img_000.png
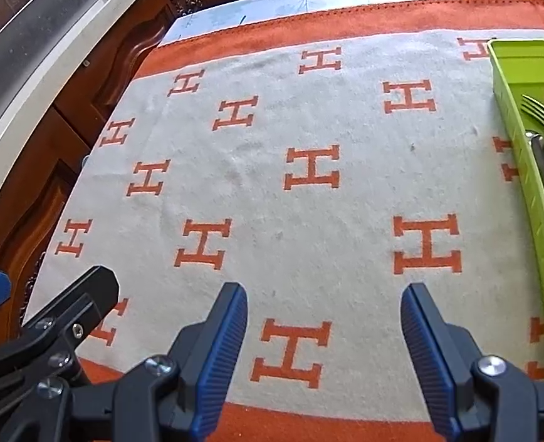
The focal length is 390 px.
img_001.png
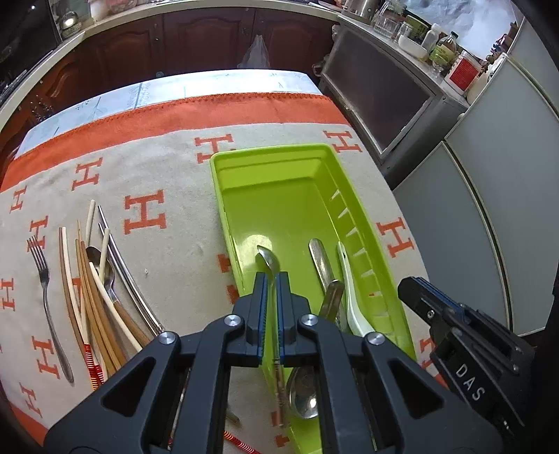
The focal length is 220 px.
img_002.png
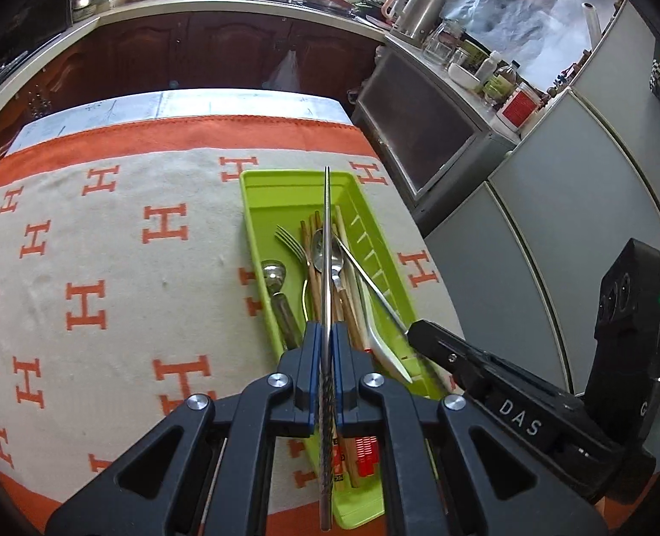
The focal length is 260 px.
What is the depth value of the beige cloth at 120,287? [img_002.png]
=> About 17.4cm from the camera.
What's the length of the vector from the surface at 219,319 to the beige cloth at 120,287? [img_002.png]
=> About 9.8cm apart.
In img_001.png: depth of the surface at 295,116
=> I'd estimate 28.8cm.
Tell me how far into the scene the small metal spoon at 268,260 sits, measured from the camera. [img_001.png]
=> 18.0cm or so.
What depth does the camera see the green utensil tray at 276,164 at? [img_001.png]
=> 20.4cm, roughly.
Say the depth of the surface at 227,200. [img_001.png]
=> 20.6cm.
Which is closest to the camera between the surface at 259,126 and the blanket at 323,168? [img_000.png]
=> I'd say the blanket at 323,168.
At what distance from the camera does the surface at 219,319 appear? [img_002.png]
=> 19.9cm from the camera.
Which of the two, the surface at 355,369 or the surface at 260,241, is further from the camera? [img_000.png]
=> It's the surface at 260,241.
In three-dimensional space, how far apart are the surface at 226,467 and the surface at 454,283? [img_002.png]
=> approx 71.4cm
